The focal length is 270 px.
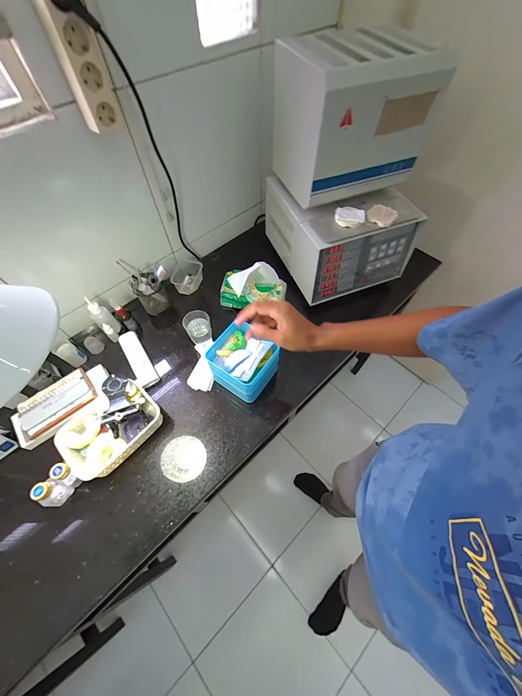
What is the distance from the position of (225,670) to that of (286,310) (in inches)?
52.76

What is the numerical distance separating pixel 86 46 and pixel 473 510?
2.758 feet

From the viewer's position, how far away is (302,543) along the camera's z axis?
113.6 cm

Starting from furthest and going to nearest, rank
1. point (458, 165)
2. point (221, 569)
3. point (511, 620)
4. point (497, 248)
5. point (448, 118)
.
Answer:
point (221, 569) > point (497, 248) > point (458, 165) > point (448, 118) > point (511, 620)

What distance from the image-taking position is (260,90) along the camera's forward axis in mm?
706

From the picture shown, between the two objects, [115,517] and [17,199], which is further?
[17,199]

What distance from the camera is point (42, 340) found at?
0.289 meters

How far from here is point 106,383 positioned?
573mm

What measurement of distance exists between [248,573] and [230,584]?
99mm

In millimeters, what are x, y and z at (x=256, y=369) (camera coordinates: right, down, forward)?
(-9, 48, 601)

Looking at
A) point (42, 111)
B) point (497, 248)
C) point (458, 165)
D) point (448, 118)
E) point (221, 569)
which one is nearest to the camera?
point (42, 111)

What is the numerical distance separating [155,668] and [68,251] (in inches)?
70.56

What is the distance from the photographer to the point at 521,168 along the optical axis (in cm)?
63.5

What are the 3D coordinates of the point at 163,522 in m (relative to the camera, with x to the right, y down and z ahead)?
(-0.197, 0.352, 0.537)

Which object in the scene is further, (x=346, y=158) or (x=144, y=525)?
(x=346, y=158)

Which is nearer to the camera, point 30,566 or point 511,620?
point 511,620

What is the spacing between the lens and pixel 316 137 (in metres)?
0.587

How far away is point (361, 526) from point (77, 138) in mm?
1112

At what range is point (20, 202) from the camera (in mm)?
781

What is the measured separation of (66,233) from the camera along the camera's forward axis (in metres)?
0.888

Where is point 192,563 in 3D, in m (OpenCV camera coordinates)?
(-0.323, 1.013, 1.251)

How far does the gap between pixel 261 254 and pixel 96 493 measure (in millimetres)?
815

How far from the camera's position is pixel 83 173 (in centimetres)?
77.7
